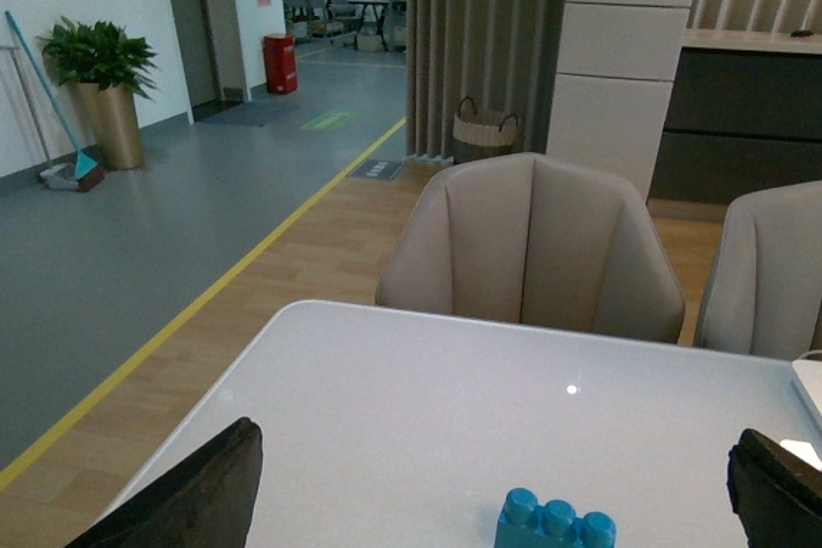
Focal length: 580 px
Tell me the gap between the fingertips and the blue three-stud brick near (558,537). I need it in mm. Approximately 386 millimeters.
